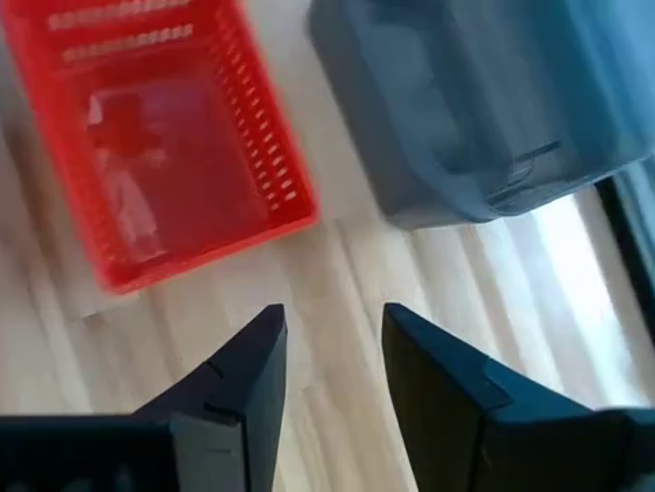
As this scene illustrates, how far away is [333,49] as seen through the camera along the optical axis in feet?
0.950

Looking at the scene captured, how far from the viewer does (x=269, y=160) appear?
0.838 ft

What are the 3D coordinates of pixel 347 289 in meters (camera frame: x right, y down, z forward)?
(0.013, 0.029, 0.303)

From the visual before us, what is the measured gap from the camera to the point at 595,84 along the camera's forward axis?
288 mm

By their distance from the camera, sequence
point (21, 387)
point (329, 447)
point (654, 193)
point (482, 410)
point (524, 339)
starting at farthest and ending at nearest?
point (654, 193)
point (524, 339)
point (329, 447)
point (21, 387)
point (482, 410)

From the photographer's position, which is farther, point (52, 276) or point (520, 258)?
point (520, 258)

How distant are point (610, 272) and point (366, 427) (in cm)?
24.9

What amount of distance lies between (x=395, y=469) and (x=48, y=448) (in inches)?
12.05

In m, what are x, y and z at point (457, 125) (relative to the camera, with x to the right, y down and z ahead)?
(0.098, -0.092, 0.344)

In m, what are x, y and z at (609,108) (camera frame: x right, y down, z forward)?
(0.173, -0.085, 0.284)

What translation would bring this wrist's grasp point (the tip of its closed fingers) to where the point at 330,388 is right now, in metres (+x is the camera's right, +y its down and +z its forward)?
(-0.001, 0.075, 0.181)

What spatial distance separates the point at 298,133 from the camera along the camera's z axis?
30.5cm

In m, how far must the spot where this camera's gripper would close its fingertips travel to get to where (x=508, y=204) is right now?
0.183

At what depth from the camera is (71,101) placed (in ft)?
0.832

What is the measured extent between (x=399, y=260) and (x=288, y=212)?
4.03 inches

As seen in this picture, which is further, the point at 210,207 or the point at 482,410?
the point at 210,207

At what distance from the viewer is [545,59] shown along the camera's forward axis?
32.7cm

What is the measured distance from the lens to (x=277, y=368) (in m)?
0.079

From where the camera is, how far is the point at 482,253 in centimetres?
34.5

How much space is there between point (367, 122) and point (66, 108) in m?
0.183

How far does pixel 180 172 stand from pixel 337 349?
0.153m

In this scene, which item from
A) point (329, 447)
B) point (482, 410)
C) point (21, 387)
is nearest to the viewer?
point (482, 410)

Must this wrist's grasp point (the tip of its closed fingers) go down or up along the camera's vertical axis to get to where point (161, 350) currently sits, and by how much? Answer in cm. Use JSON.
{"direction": "down", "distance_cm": 4.4}

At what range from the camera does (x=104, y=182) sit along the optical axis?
255mm

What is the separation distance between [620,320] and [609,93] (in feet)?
0.645

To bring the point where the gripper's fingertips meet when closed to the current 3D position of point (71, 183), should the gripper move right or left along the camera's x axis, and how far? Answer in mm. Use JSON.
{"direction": "left", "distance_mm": 120}

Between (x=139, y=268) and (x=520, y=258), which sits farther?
(x=520, y=258)
